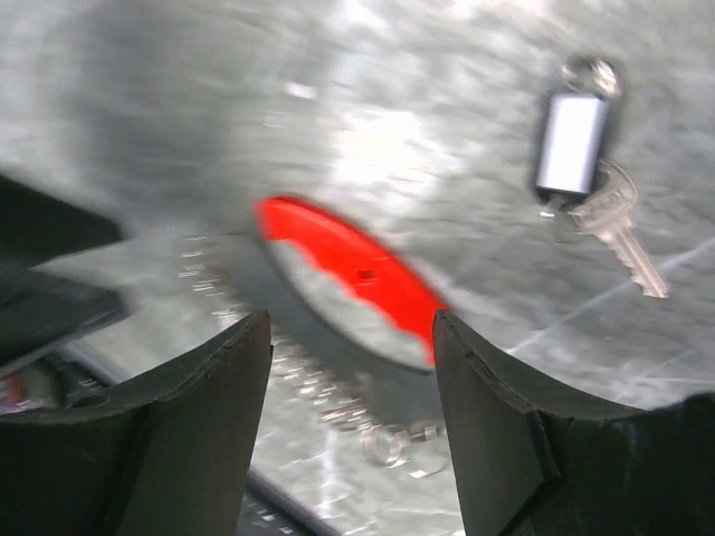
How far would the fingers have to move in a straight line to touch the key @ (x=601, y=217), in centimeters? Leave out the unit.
9.3
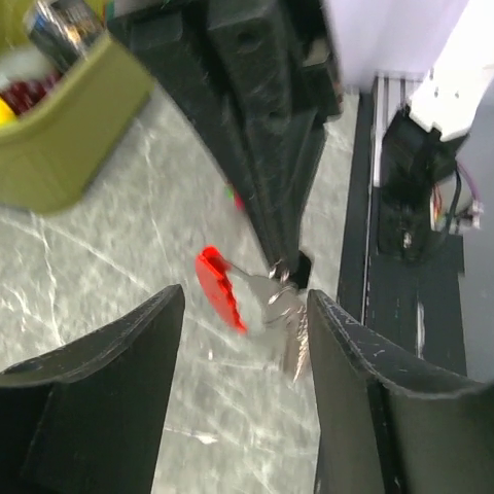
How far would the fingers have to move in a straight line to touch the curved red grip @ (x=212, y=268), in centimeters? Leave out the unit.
9.3
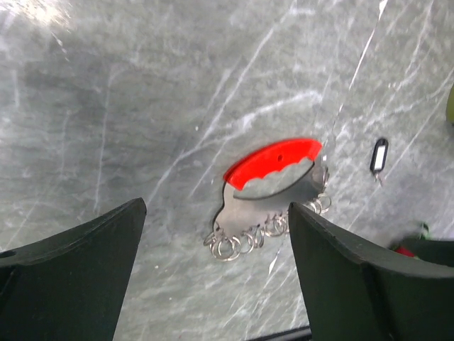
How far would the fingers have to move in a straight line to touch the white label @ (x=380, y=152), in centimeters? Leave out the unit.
30.0
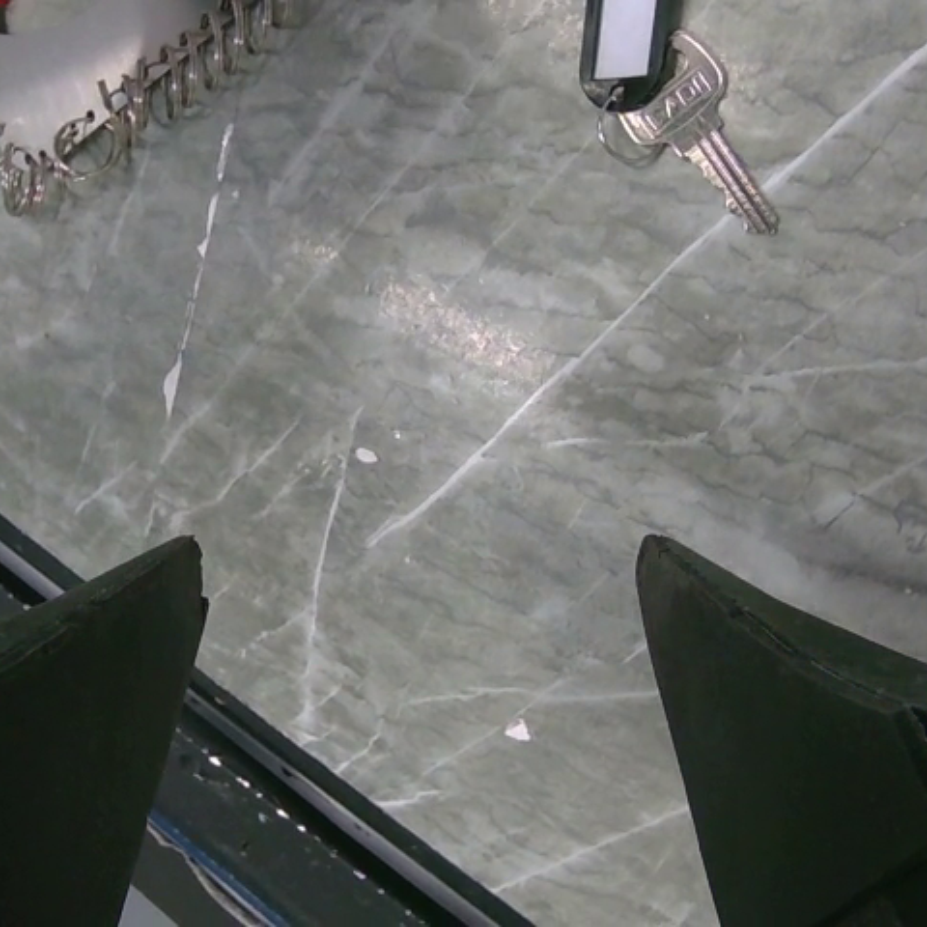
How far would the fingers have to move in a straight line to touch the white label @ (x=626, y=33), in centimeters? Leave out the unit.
13.4
